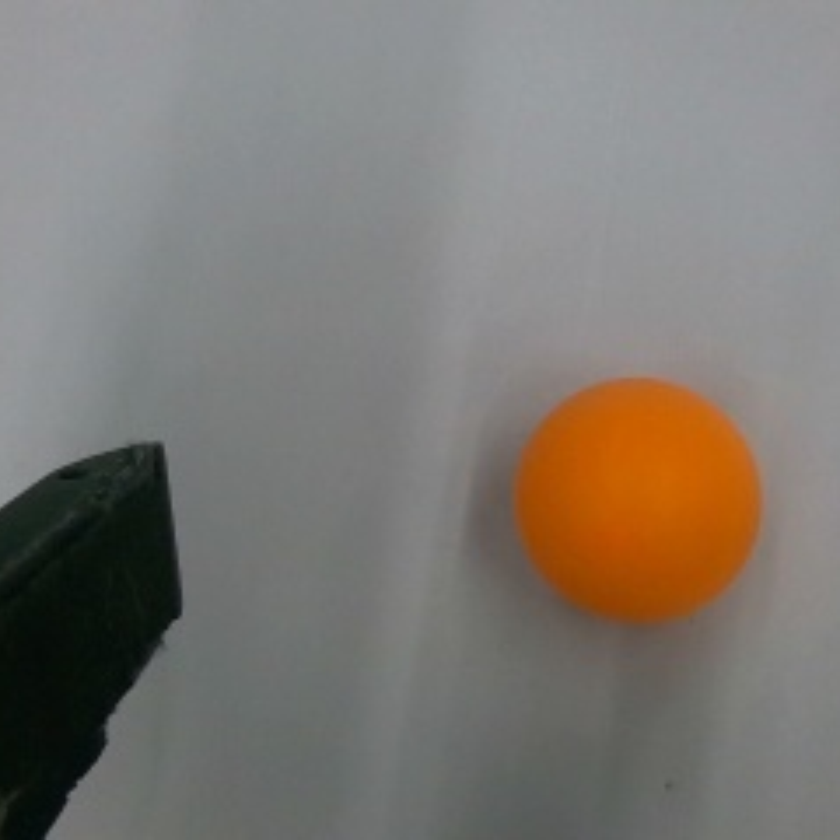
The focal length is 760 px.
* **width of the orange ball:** 3.9 cm
